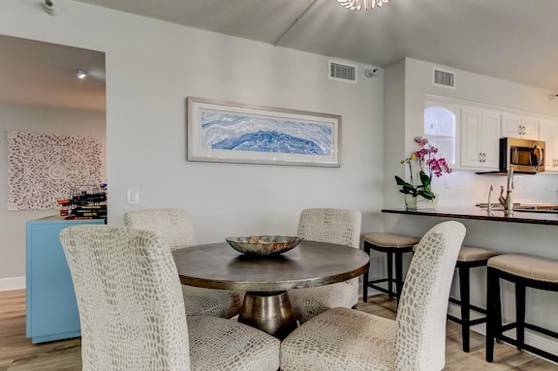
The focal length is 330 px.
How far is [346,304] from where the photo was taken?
204 cm

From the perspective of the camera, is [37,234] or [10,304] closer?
[37,234]

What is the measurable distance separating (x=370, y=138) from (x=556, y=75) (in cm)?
249

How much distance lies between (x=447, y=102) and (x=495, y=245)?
1.90m

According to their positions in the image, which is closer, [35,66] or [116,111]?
[116,111]

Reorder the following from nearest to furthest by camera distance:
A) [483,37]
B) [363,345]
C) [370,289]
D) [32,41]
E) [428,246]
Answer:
[428,246] → [363,345] → [32,41] → [483,37] → [370,289]

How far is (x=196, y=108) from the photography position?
2.85 m

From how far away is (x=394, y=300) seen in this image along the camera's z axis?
336 centimetres

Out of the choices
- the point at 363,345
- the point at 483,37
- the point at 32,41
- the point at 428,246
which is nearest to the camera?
the point at 428,246

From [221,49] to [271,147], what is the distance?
967 mm

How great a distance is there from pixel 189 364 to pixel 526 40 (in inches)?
148

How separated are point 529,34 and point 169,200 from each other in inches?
136

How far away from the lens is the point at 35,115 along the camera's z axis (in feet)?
14.1

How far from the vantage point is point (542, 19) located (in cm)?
268

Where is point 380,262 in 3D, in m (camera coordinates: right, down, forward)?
(1.11, 0.84, 3.63)

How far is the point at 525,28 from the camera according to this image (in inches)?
111

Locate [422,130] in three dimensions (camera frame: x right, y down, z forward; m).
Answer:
(1.54, -0.59, 3.55)

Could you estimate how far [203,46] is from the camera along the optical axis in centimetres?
292

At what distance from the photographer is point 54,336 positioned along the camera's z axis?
8.31 feet

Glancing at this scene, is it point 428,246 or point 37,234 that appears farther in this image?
point 37,234

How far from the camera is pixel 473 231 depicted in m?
2.72

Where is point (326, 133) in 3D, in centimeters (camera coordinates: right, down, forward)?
(49, -53, 341)

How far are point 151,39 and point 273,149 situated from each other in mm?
1355
